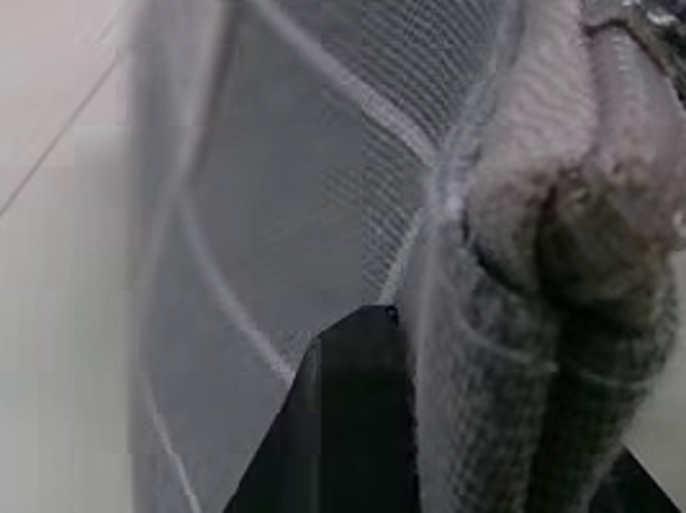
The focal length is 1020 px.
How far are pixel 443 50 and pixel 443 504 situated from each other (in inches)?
1.94

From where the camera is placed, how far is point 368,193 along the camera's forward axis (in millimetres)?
107

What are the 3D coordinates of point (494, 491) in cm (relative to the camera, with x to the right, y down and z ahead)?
(0.9, 1.4, 6.0)

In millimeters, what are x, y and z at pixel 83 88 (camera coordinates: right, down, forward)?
(-81, -53, 318)

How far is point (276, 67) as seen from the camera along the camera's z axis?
12.2cm

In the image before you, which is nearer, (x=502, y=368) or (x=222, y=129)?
(x=502, y=368)

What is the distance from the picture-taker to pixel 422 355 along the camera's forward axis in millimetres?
63

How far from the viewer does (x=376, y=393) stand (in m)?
0.07

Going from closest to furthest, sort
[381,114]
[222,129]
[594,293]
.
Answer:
[594,293] → [381,114] → [222,129]

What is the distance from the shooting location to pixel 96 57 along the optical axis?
0.33 meters

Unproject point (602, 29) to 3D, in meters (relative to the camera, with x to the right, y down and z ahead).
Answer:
(0.017, -0.015, 0.068)

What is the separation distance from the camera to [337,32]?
4.35 inches

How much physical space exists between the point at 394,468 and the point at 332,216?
5.1cm

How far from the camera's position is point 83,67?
32.9 cm

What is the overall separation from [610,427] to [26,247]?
0.23 meters

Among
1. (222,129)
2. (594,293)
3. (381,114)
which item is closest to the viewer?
(594,293)

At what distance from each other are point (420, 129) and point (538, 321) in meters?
0.05

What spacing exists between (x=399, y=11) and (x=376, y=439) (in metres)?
0.05

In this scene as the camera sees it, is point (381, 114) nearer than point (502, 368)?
No

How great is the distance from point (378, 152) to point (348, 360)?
0.117ft

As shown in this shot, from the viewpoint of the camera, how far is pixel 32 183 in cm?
28.8

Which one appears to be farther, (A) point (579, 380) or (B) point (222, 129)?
(B) point (222, 129)

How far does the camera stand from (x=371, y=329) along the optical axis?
0.265ft
